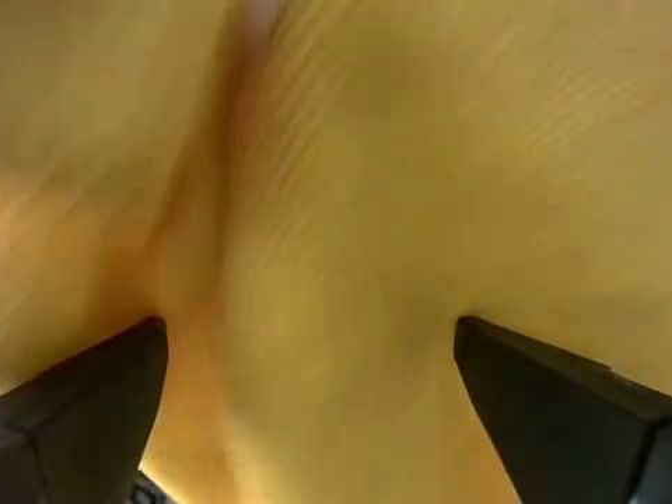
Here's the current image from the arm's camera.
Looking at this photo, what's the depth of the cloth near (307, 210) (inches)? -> 3.8 inches
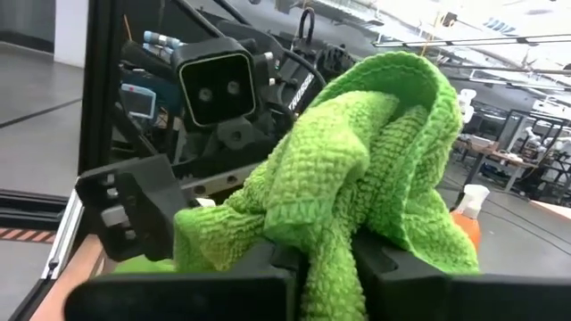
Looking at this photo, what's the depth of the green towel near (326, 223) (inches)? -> 2.8 inches
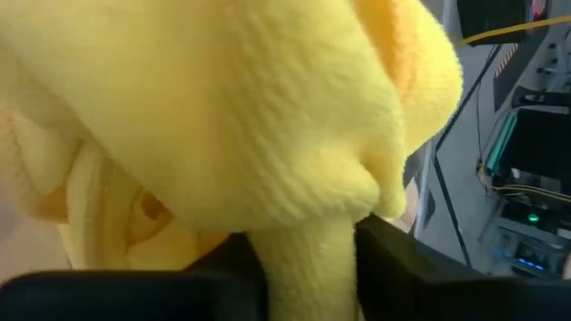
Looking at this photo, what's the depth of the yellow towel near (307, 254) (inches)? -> 2.8 inches
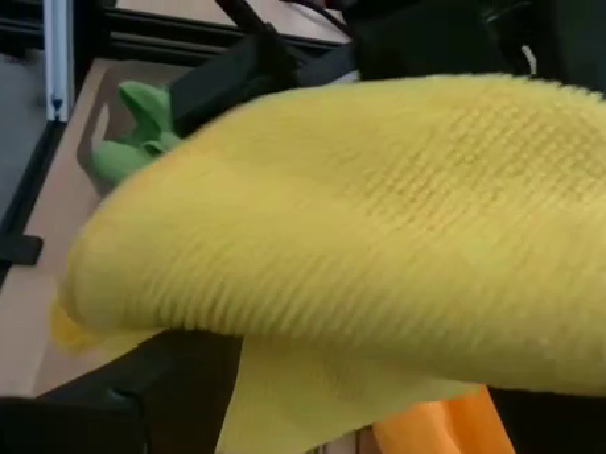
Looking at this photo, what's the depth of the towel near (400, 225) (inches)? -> 2.7 inches
